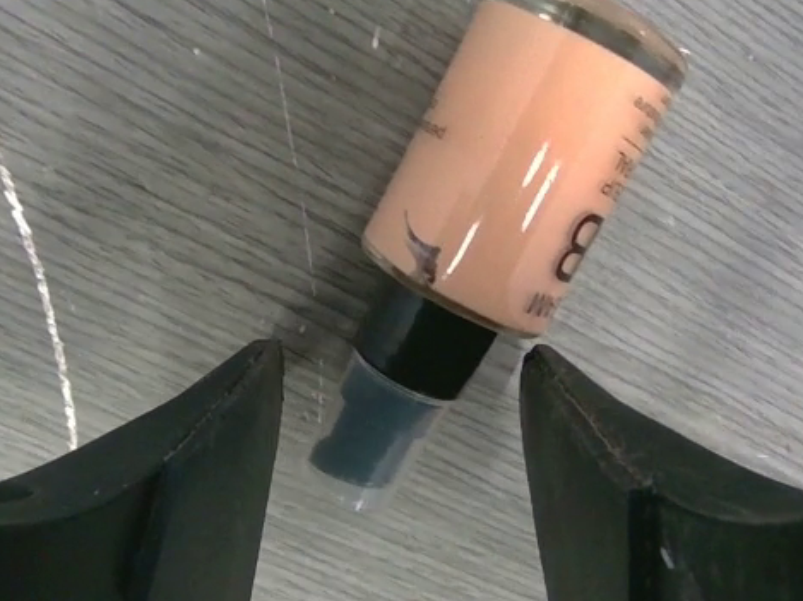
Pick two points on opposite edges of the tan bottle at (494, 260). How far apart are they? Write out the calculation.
Physical size ~ 3.5 cm
Endpoints: (381, 198), (562, 297)
Size in pixels = sqrt((562 - 381)**2 + (297 - 198)**2) = 206 px
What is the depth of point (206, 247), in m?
0.146
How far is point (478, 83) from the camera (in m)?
0.115
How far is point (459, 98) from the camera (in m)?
0.117
